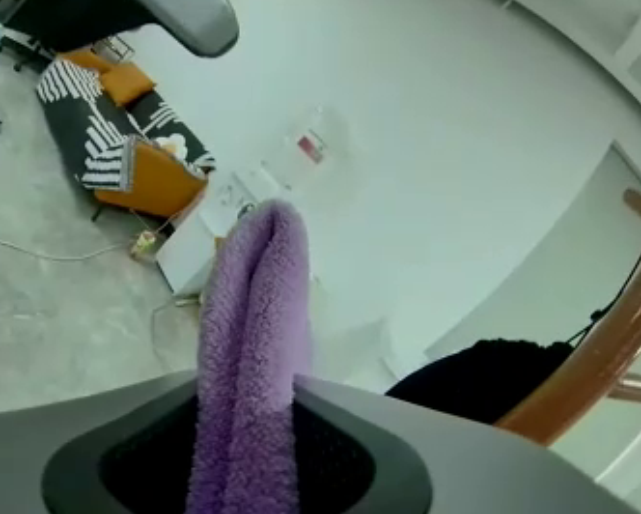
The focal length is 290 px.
Q: i need the depth for point <85, 263>
[meters]
A: 1.03
Q: Distance of point <85, 263> relative to point <425, 248> (meters)?
A: 1.63
Q: Please give distance of point <377, 126> from point <265, 80>. [meters]
A: 0.79
Q: Tell me which of point <282, 273> and point <425, 248> sits nearer to the lens.
A: point <282, 273>
Q: Judging from the image, how far is point <282, 273> from point <37, 250> (meters)?
A: 1.33
Q: What's the range from the camera to point <477, 55> (meters)?
A: 1.41
Q: From where this photo was taken, how far away is point <37, 250> (meters)?
A: 0.83
Q: Distance of point <377, 126> from camera < 1 m? Yes or no?
A: No
